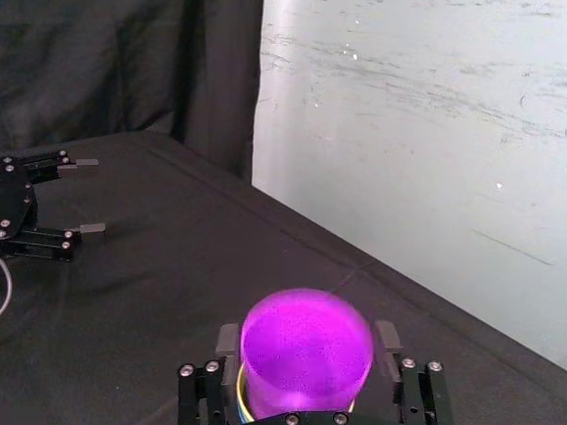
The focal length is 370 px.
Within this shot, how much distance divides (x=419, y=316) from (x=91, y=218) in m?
0.420

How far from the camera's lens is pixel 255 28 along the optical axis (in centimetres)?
73.3

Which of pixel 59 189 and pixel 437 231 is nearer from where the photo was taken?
pixel 59 189

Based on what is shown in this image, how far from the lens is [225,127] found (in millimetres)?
821

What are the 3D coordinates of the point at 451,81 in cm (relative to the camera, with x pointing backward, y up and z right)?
(-57.5, 20.4, 26.3)

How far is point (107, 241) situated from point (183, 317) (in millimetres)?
164

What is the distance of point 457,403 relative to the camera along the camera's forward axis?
11.56 inches

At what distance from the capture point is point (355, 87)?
0.714m

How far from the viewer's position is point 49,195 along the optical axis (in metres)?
0.529

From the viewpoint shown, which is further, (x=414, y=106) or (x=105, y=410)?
(x=414, y=106)

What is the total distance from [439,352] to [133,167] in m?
0.537

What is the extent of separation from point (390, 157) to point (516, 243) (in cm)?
25.5

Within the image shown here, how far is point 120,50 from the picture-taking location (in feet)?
2.180

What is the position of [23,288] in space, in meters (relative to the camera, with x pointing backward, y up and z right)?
(-0.367, -0.077, -0.262)

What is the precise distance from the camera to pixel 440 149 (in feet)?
2.031

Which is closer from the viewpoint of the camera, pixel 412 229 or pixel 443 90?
pixel 443 90

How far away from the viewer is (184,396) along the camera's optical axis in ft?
0.461

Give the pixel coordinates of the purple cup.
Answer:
(306, 348)
